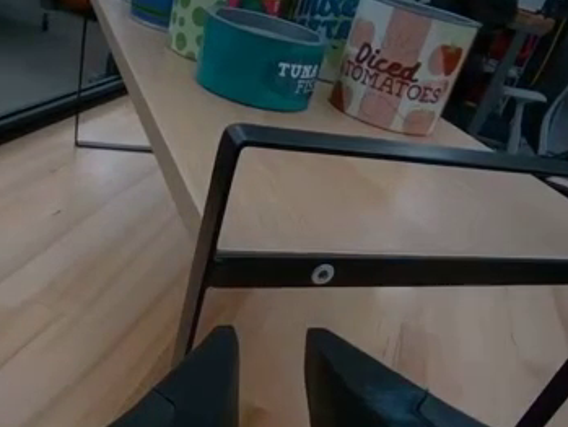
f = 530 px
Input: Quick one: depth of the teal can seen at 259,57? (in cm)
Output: 24.3
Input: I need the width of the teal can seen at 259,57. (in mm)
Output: 57
